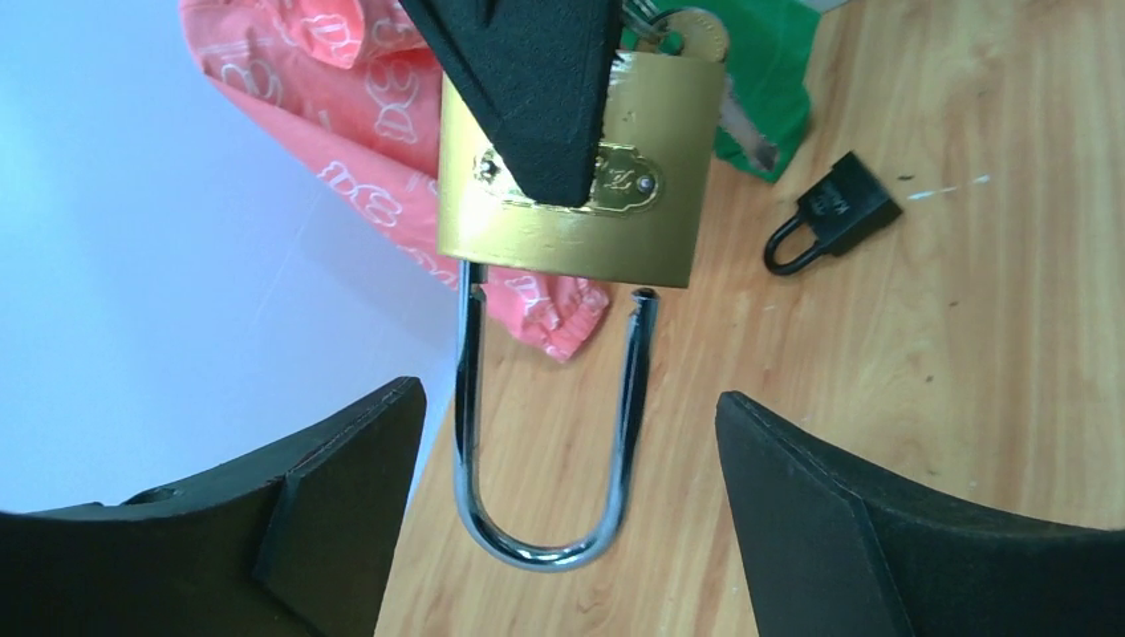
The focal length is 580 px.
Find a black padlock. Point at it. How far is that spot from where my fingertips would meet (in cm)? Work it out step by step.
Where the fingertips would meet: at (569, 395), depth ≈ 14.9 cm
Black padlock: at (845, 209), depth ≈ 35.4 cm
Forward = object depth − fingertip depth = 35.4 − 14.9 = 20.5 cm
Right of the fingertips ≈ 17.0 cm
Down from the fingertips ≈ -9.0 cm
Straight-line distance = √(forward² + right² + down²) = √(20.5² + 17.0² + (-9.0)²) = 28.1 cm
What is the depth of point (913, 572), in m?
0.062
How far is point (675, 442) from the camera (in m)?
0.409
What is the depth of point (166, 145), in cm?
57.4
